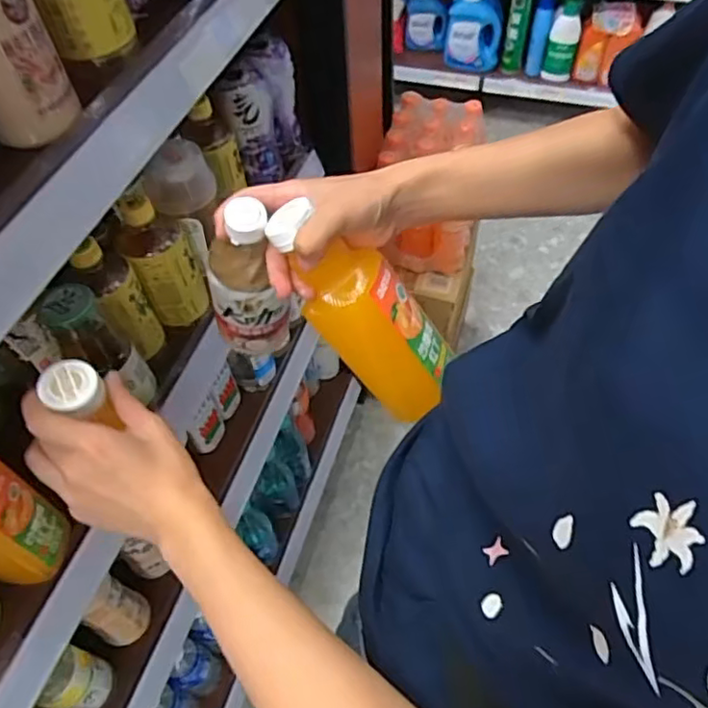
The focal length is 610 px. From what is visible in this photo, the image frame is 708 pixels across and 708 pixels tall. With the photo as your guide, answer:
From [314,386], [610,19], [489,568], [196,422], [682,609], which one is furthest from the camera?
[610,19]

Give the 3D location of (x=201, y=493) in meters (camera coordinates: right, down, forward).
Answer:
(-0.098, 0.089, 0.393)

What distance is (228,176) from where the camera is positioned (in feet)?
2.580

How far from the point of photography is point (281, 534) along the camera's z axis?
47.88 inches

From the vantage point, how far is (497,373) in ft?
1.228

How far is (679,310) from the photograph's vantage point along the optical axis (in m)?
0.208

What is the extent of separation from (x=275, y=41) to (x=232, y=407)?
1.825ft

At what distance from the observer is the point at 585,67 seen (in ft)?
7.530

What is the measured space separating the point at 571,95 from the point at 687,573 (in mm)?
2550

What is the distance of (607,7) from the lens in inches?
83.22

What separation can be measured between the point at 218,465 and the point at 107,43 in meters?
0.672

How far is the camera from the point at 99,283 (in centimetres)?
60.2

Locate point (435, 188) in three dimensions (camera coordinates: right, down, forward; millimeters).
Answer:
(59, -121, 447)

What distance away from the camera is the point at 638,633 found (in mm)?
179

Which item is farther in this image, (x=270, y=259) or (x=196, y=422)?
(x=196, y=422)

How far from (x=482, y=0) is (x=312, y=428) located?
5.736 feet

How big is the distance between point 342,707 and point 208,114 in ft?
2.130

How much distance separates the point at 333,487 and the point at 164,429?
1122 millimetres

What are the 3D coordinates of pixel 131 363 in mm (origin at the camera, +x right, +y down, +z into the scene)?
(-222, 9, 612)

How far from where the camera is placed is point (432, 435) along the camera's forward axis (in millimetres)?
400

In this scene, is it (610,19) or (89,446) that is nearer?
(89,446)

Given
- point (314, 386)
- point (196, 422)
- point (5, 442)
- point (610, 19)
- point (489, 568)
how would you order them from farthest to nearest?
point (610, 19) > point (314, 386) > point (196, 422) > point (5, 442) > point (489, 568)

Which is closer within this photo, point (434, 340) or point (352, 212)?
point (352, 212)
